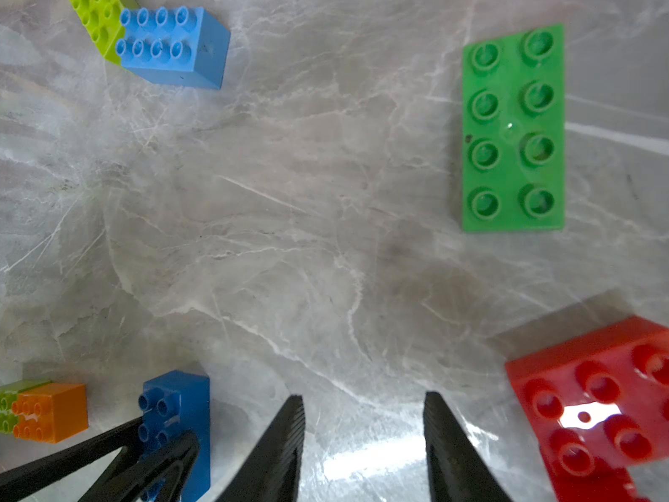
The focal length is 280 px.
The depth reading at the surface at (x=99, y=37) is 7.6 inches.
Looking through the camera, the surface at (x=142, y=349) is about 8.1 inches away.
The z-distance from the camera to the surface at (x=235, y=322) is 6.8 inches.
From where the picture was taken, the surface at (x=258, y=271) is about 6.5 inches away.
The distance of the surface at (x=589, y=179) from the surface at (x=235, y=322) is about 7.1 inches.
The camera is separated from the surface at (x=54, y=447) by 10.0 inches.
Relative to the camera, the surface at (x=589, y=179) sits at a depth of 3.8 inches.
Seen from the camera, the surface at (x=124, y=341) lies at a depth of 8.5 inches.
